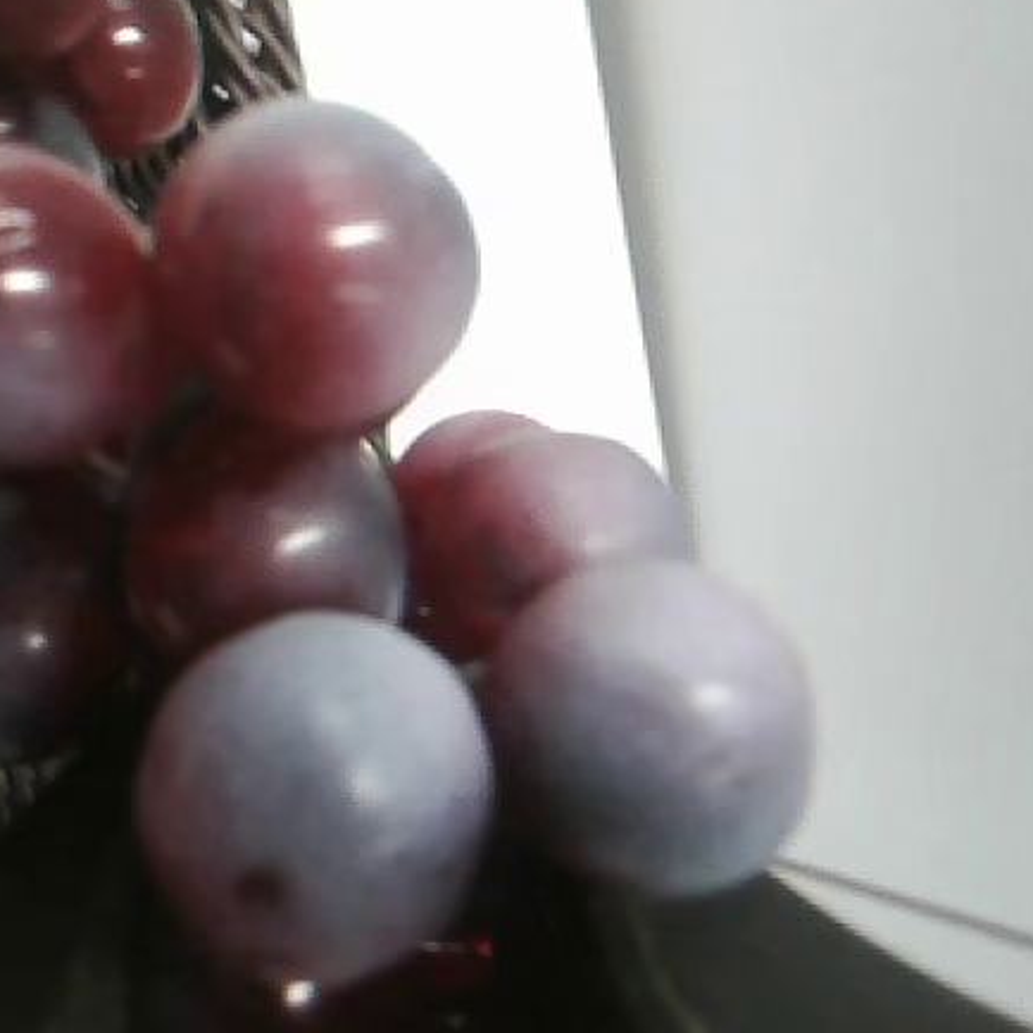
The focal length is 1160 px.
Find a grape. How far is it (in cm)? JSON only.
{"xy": [648, 693], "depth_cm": 7.3}
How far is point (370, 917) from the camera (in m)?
0.071
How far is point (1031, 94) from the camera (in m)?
0.430
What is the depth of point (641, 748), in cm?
7.3
